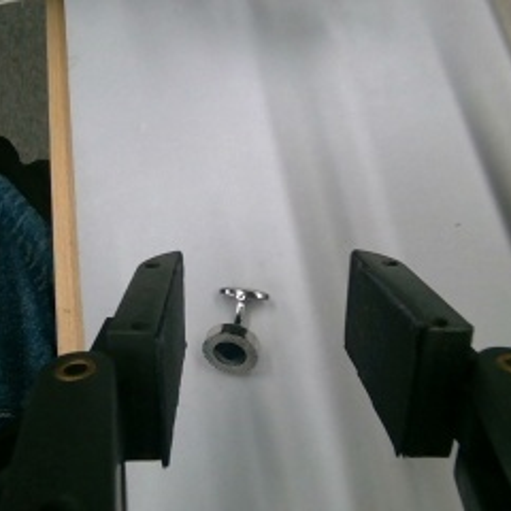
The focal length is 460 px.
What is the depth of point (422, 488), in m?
0.140
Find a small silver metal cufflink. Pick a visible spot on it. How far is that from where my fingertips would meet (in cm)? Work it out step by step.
Where the fingertips would meet: pixel (263, 282), depth ≈ 11.2 cm
Small silver metal cufflink: pixel (233, 343), depth ≈ 15.2 cm
Forward = object depth - fingertip depth = 15.2 - 11.2 = 4.0 cm
Right of the fingertips ≈ -0.7 cm
Down from the fingertips ≈ 2.3 cm
Distance = sqrt(forward^2 + right^2 + down^2) = sqrt(4.0^2 + (-0.7)^2 + 2.3^2) = 4.7 cm
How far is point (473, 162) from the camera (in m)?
0.171
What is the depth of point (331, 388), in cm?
15.1
